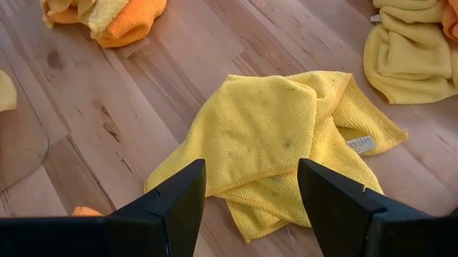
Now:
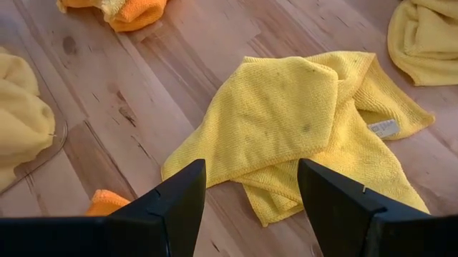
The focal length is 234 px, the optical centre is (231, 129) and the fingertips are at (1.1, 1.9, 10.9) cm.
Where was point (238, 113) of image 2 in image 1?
[221, 129]
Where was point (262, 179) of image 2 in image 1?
[245, 195]
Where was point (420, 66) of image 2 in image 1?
[393, 85]
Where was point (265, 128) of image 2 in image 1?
[248, 144]
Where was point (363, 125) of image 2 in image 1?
[341, 141]
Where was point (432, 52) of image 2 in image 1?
[403, 73]
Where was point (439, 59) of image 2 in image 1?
[410, 80]
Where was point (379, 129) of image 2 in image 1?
[357, 145]
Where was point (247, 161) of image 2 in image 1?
[230, 177]
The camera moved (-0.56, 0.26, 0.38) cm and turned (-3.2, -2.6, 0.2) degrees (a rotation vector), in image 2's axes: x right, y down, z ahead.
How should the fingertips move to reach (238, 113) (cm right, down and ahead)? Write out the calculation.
In image 1: (221, 129)
Lens distortion: small
Corrected for the turn = (221, 129) rotated by (3.2, 2.6, -0.2) degrees = (232, 116)
Parallax in x = 232 - 238 = -6 px, too small to triangulate
Depth by eye ≈ 21.5 cm
Right of the camera = (x - centre x) · depth / focal length = (238 - 231) · 21.5 / 234 = 0.6 cm
Down from the camera = (y - centre y) · depth / focal length = (113 - 129) · 21.5 / 234 = -1.5 cm
From the fingertips = (right, down, depth) - fingertips = (0.6, -1.5, 21.5) - (1.1, 1.9, 10.9) = (-0.5, -3.4, 10.6) cm
Between the fingers? no
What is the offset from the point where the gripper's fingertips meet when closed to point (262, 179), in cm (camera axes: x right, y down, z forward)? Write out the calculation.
In image 1: (245, 195)
Lens distortion: small
Corrected for the turn = (245, 195) rotated by (3.2, 2.6, -0.2) degrees = (256, 181)
Parallax in x = 256 - 262 = -6 px, too small to triangulate
Depth by eye ≈ 21.5 cm
Right of the camera = (x - centre x) · depth / focal length = (262 - 231) · 21.5 / 234 = 2.8 cm
Down from the camera = (y - centre y) · depth / focal length = (179 - 129) · 21.5 / 234 = 4.6 cm
From the fingertips = (right, down, depth) - fingertips = (2.8, 4.6, 21.5) - (1.1, 1.9, 10.9) = (1.7, 2.7, 10.6) cm
Between the fingers? no
